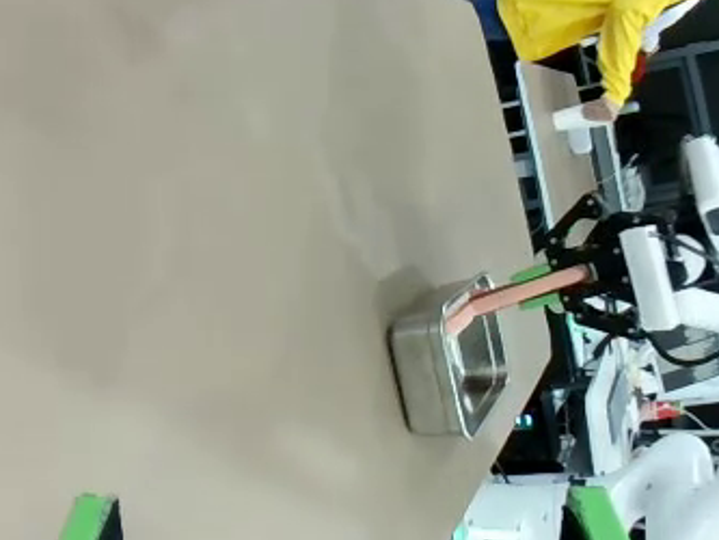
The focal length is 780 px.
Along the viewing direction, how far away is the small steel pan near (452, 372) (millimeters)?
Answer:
653mm
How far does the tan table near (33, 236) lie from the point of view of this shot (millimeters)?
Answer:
338mm
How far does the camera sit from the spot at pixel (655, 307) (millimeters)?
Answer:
533mm
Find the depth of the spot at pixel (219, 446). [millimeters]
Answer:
440mm
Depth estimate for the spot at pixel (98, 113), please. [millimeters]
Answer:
392mm
